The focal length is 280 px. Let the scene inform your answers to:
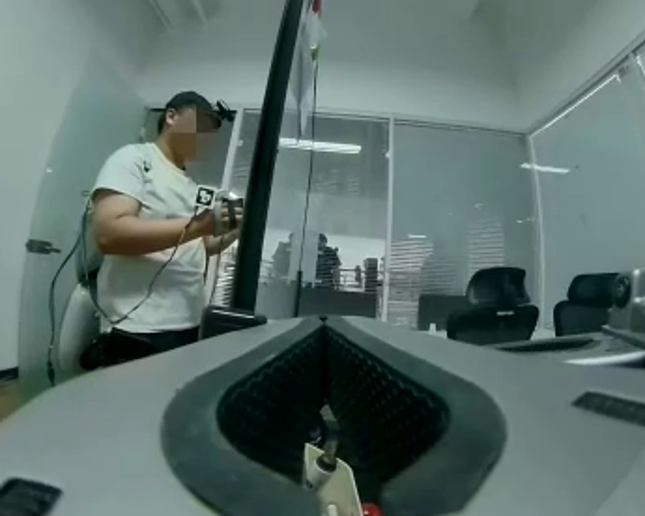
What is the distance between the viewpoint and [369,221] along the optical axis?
2143mm

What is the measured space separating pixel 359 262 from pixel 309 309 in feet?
1.69

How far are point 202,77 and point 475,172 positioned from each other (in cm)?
256.7

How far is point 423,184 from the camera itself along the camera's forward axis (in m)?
2.11

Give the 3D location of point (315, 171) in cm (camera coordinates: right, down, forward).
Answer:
(-6.0, -67.4, 212.7)

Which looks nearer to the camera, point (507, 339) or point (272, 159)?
point (272, 159)

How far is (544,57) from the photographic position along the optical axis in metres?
1.59

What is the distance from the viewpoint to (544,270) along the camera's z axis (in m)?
2.01

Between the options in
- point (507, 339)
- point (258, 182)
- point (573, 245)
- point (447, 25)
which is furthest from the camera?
point (447, 25)

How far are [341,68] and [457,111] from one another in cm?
109.8

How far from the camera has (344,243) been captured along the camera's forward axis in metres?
2.16

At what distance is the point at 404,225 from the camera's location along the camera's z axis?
6.989 feet

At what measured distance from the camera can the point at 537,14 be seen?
58.91 inches

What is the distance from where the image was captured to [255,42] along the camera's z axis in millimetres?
2069

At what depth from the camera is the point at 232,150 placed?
84.08 inches

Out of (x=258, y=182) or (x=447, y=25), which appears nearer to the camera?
(x=258, y=182)

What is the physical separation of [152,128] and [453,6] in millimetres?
3219

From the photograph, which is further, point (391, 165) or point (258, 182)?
point (391, 165)

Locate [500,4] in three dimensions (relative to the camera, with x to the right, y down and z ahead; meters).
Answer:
(1.860, -2.430, 1.796)

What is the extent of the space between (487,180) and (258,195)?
2.44 meters

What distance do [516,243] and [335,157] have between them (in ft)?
5.49

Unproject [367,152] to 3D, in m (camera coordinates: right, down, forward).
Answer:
(0.363, -0.831, 2.114)

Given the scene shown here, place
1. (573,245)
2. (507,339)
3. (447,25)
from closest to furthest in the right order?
(507,339), (573,245), (447,25)
